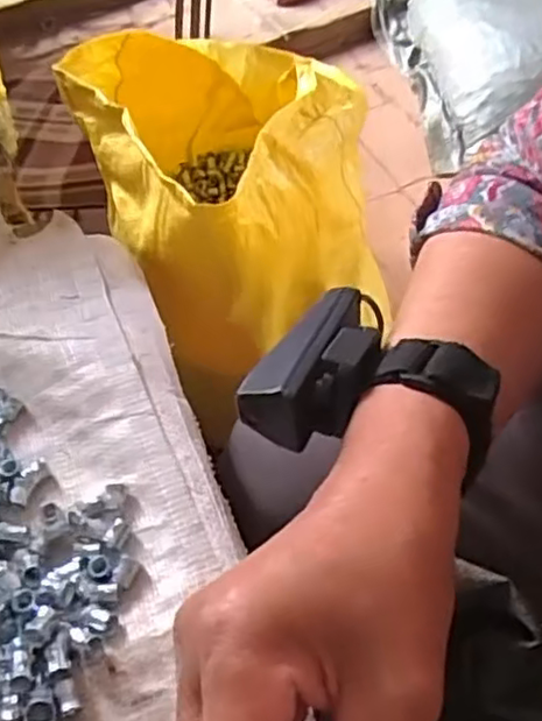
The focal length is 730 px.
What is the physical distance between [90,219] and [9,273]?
1.254 feet

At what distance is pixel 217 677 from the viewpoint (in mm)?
190

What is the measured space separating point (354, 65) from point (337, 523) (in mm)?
1439

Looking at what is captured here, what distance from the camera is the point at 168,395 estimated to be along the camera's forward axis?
15.98 inches

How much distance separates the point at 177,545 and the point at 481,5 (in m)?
1.27

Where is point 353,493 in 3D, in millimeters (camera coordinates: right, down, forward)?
(26, 41, 232)

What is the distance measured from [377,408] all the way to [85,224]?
0.65 m

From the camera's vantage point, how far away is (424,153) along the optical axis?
1.27m

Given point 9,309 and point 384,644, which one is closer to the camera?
point 384,644

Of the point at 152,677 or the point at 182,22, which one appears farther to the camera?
the point at 182,22

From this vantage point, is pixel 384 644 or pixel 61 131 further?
pixel 61 131

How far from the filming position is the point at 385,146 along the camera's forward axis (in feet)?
4.21

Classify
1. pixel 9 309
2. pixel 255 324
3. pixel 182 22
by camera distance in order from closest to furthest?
pixel 9 309, pixel 255 324, pixel 182 22

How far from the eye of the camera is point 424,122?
1318mm

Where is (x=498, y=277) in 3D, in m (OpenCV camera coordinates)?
(0.095, -0.035, 0.307)

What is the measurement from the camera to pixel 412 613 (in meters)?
0.21

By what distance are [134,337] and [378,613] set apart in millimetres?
264

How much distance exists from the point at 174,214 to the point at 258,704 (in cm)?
33.3

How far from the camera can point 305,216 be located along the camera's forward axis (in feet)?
1.68

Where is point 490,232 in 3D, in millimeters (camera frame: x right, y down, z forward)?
(97, -58, 324)

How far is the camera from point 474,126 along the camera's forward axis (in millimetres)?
1236

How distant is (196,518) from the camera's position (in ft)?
1.17

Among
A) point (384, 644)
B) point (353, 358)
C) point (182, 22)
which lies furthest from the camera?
point (182, 22)
